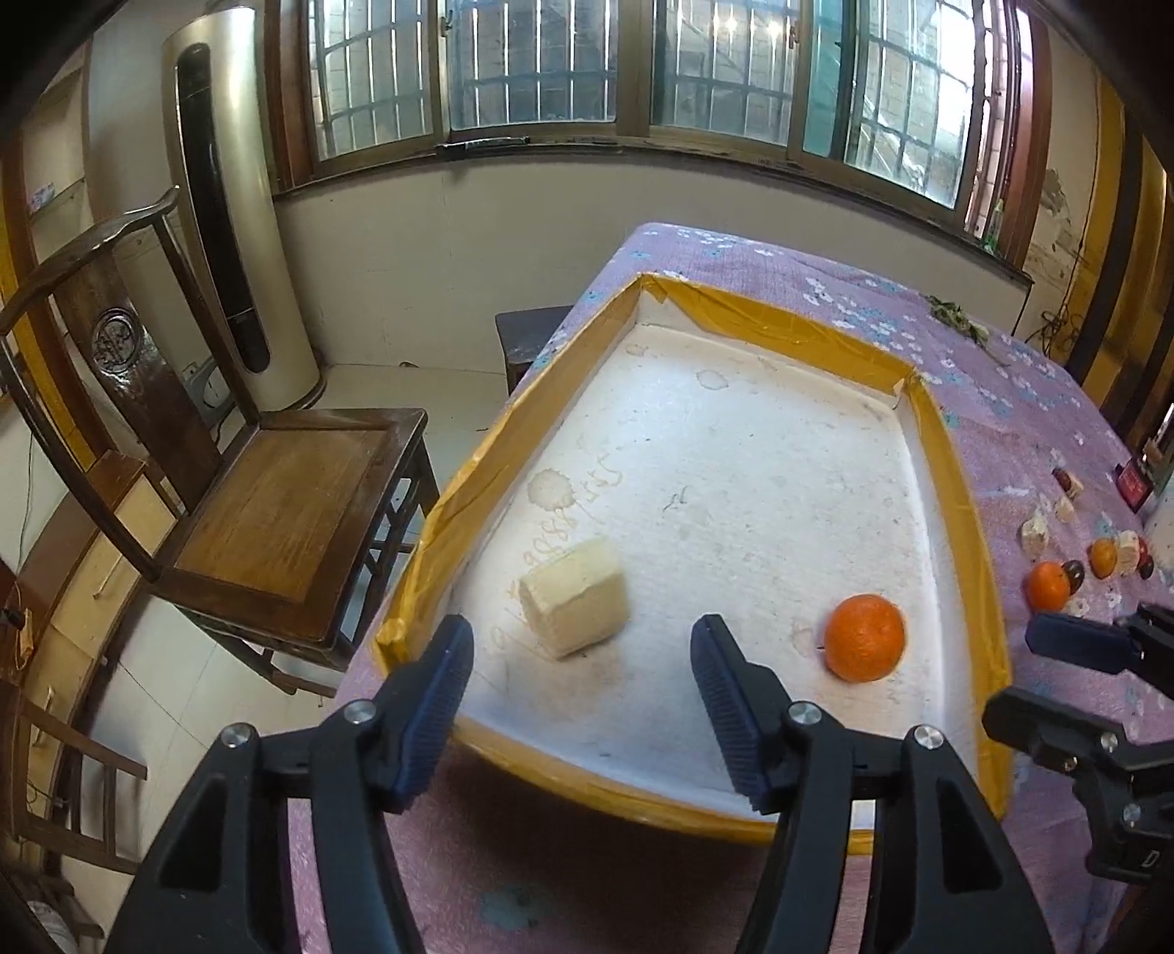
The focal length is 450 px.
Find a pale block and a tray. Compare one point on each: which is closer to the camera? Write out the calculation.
Pale block: at (576, 596), depth ≈ 13.8 cm
Tray: at (960, 514), depth ≈ 17.3 cm
Depths: 13.8 < 17.3
Closer: pale block
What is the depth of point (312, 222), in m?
1.224
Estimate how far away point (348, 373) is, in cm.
168.4
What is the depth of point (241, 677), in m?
0.806
